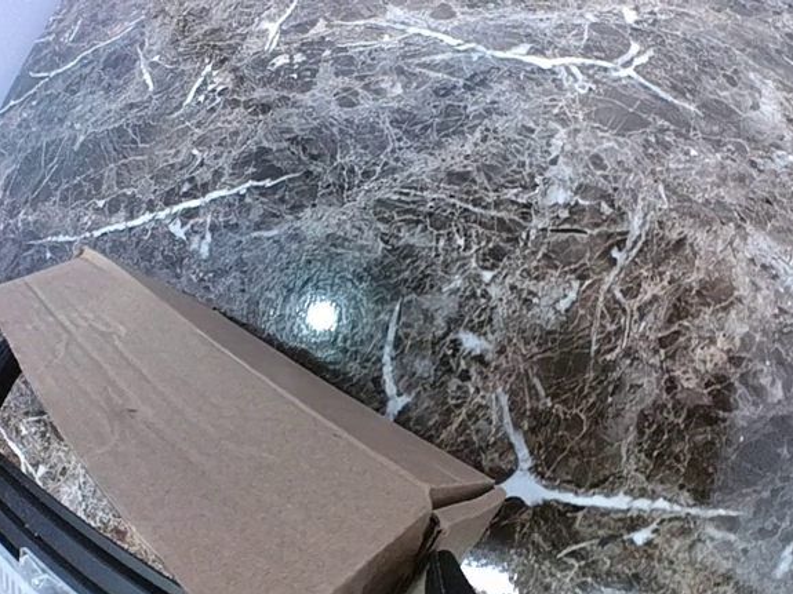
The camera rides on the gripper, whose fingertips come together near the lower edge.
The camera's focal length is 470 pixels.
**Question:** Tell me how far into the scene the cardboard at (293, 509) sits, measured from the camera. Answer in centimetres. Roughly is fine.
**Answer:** 9

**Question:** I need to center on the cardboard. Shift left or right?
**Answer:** left

